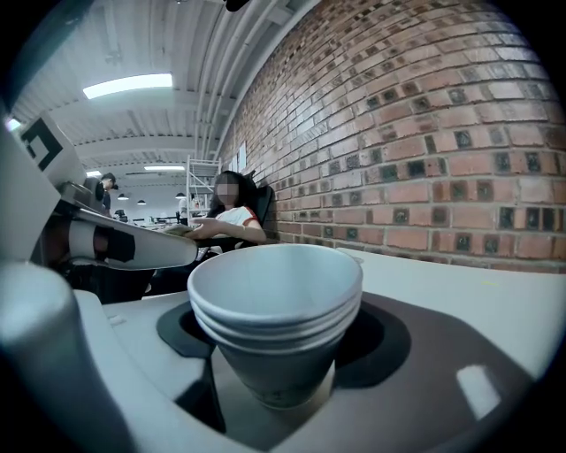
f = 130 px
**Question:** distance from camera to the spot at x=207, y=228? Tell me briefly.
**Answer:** Depth: 385 mm.

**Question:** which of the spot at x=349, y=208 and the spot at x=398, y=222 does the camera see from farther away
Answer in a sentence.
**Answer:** The spot at x=349, y=208 is deeper.

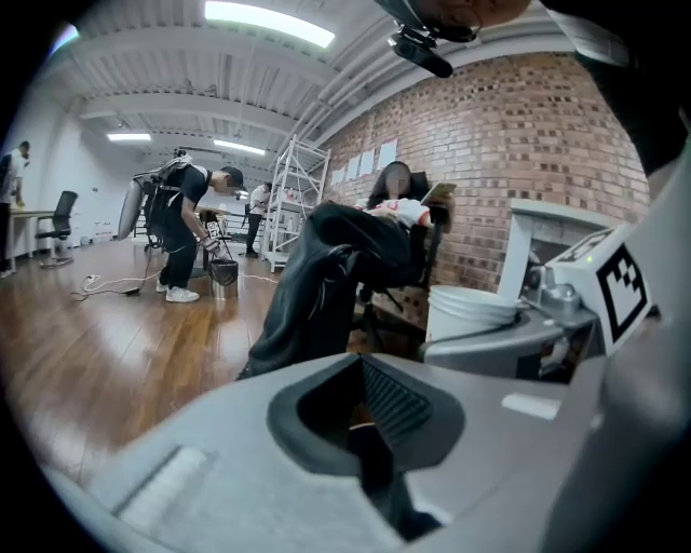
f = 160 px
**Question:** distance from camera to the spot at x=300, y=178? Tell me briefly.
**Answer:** Depth: 2102 mm.

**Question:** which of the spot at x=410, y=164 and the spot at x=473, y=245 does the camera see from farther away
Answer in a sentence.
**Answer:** The spot at x=410, y=164 is deeper.

